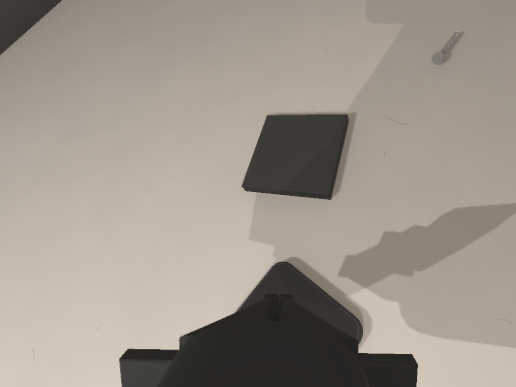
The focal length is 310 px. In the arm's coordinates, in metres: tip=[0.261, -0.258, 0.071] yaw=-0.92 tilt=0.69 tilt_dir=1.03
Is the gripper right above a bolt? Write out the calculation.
Bolt: pixel (441, 56)
Going straight down, the gripper lands at: (297, 311)
Offset right in the image ≈ 0.114 m
Offset up in the image ≈ 0.181 m
Image right, in the arm's axes = (cos(yaw), sin(yaw)) = (cos(-0.92), sin(-0.92)) = (0.606, -0.796)
Image up, in the arm's axes = (-sin(yaw), cos(yaw)) = (0.796, 0.606)
Move = offset right * image right + offset up * image up = 0.114 * (0.606, -0.796) + 0.181 * (0.796, 0.606) = (0.213, 0.019) m
New position = tip + move = (0.261, -0.258) + (0.213, 0.019) = (0.474, -0.239) m
Distance to move = sqrt(0.213^2 + 0.019^2) = 0.214 m
Lined up (within 0.02 m)? 0.214 >= 0.02, so no
